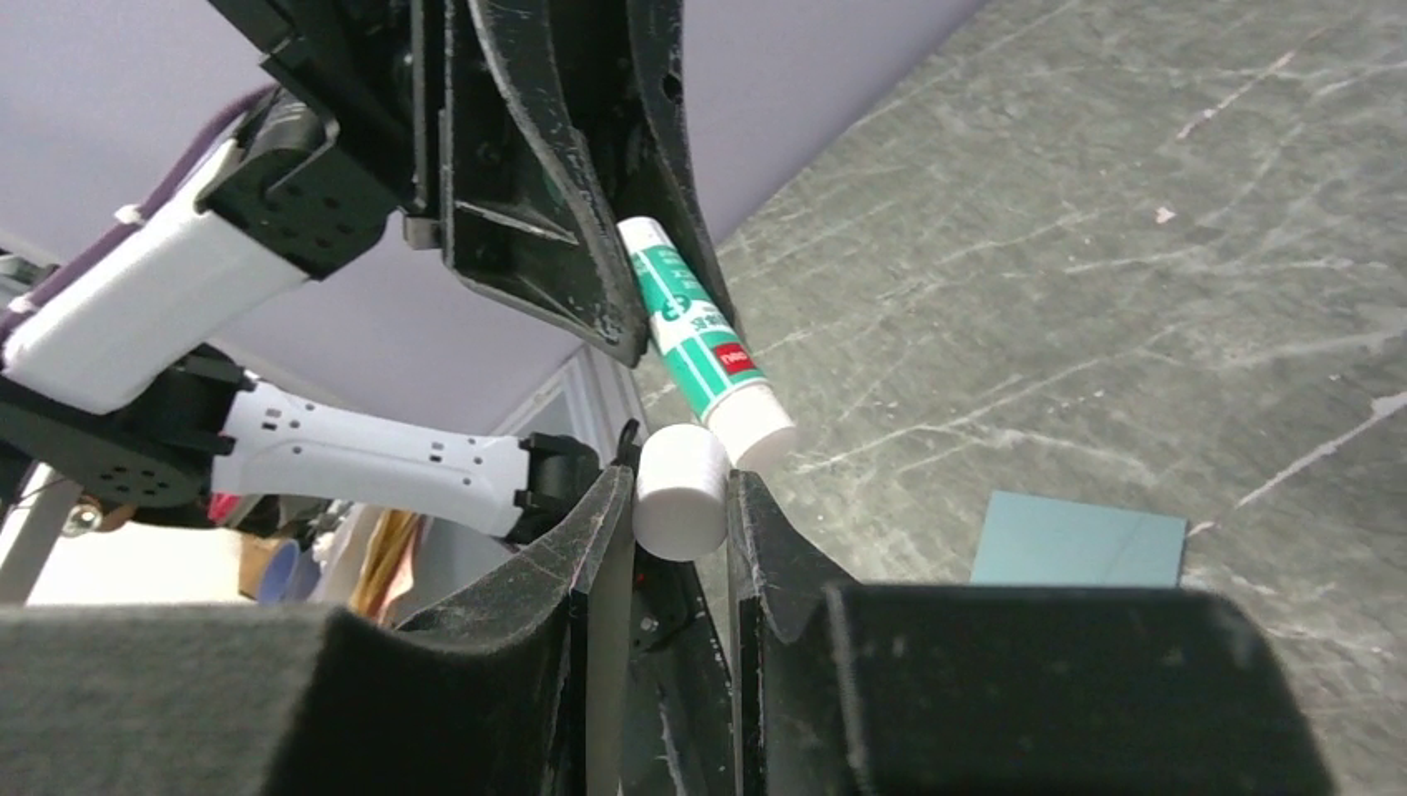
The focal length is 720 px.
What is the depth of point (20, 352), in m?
0.355
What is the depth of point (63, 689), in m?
0.031
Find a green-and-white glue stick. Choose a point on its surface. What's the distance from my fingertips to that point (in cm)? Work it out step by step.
Where the fingertips would meet: at (688, 485), depth ~ 14.9 cm
Green-and-white glue stick: at (720, 380), depth ~ 16.8 cm
Forward = object depth - fingertip depth = 16.8 - 14.9 = 1.9 cm
Right of the fingertips ~ 0.7 cm
Down from the fingertips ~ -2.2 cm
Total distance = sqrt(forward**2 + right**2 + down**2) = sqrt(1.9**2 + 0.7**2 + (-2.2)**2) = 3.0 cm
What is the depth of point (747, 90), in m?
0.702
